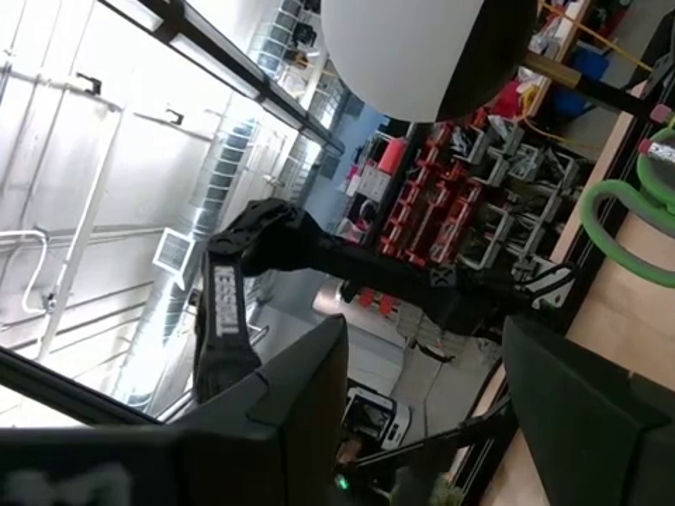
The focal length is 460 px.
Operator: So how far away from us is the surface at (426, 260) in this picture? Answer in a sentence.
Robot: The surface at (426, 260) is at a depth of 230.2 centimeters.
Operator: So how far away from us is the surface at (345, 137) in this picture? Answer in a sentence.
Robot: The surface at (345, 137) is at a depth of 496.2 centimeters.
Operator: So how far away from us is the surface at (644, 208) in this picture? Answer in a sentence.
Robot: The surface at (644, 208) is at a depth of 21.2 centimeters.
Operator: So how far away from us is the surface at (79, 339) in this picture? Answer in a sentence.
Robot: The surface at (79, 339) is at a depth of 379.4 centimeters.
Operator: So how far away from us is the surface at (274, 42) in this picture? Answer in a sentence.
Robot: The surface at (274, 42) is at a depth of 394.1 centimeters.
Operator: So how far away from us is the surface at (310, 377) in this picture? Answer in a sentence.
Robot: The surface at (310, 377) is at a depth of 7.3 centimeters.
